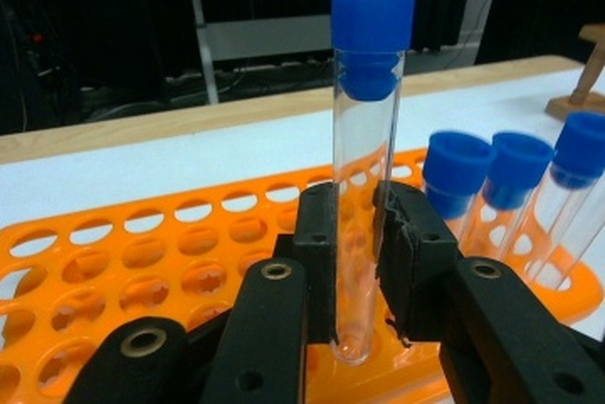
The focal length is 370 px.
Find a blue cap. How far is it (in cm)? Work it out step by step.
Position in the image: (523, 157)
Edge pixels: (511, 208), (525, 135)
Size in the image = sqrt((525 - 511)^2 + (208 - 135)^2) = 74 px
Actual size ≈ 2.1 cm
Depth = focal length * actual size / size in the image = 370 * 2.1 / 74 = 10.5 cm
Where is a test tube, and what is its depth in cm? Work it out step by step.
Position in the image: (461, 155)
Edge pixels: (424, 169), (476, 192)
Size in the image = sqrt((476 - 424)^2 + (192 - 169)^2) = 57 px
Actual size ≈ 1.4 cm
Depth = focal length * actual size / size in the image = 370 * 1.4 / 57 = 9.1 cm
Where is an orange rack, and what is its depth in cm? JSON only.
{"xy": [79, 271], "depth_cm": 15.6}
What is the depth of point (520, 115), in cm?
37.9
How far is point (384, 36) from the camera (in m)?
0.06
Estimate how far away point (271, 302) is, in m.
0.06
